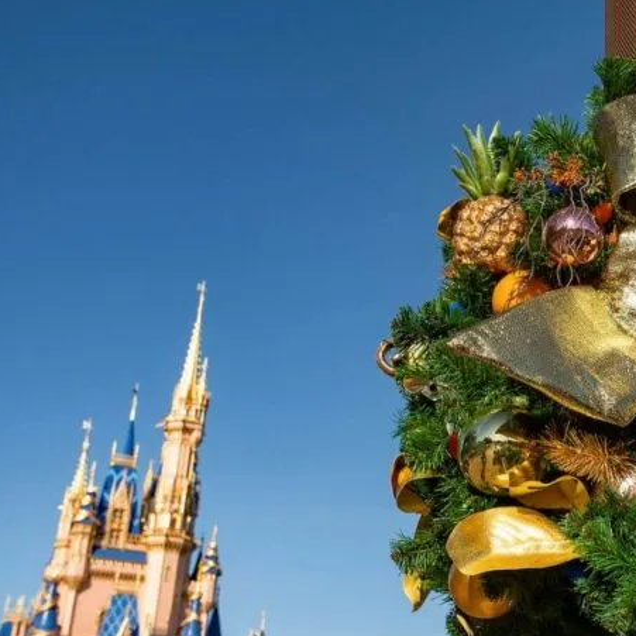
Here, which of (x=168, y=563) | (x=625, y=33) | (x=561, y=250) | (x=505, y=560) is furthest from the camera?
(x=168, y=563)

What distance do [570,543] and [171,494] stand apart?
5116 cm

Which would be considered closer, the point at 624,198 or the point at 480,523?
the point at 480,523

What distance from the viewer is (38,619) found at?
4400 cm

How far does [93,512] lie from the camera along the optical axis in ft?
169

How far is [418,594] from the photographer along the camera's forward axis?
8.12 feet

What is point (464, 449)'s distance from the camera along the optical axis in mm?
2008

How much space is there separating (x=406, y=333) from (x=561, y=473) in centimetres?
72

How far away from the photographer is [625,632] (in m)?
1.77

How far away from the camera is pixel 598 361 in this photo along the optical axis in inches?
79.4

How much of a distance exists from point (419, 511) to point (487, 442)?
52 cm

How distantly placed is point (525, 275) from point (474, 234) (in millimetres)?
173

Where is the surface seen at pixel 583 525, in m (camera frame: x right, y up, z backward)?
(0.53, -0.42, -1.86)

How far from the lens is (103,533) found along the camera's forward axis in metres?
51.9

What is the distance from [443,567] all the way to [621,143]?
1.16 m

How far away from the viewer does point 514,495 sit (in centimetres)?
198

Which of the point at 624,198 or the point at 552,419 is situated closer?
the point at 552,419

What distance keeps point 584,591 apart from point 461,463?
383 mm

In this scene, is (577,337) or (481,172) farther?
(481,172)

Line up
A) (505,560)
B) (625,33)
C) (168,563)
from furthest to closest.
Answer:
(168,563) > (625,33) > (505,560)

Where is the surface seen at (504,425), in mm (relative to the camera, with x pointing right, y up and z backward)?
(398, -229, -1994)

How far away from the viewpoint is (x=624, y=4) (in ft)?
10.6

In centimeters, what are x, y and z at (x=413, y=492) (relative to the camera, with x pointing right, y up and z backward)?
(25, -45, -240)
